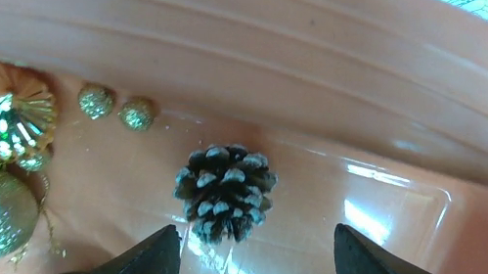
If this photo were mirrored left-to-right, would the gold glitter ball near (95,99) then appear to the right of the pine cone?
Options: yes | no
yes
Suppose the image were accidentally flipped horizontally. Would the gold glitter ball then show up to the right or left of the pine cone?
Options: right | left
right
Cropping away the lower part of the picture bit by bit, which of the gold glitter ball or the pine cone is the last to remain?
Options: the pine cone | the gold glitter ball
the gold glitter ball
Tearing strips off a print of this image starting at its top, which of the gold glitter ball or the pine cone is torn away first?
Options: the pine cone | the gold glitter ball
the gold glitter ball
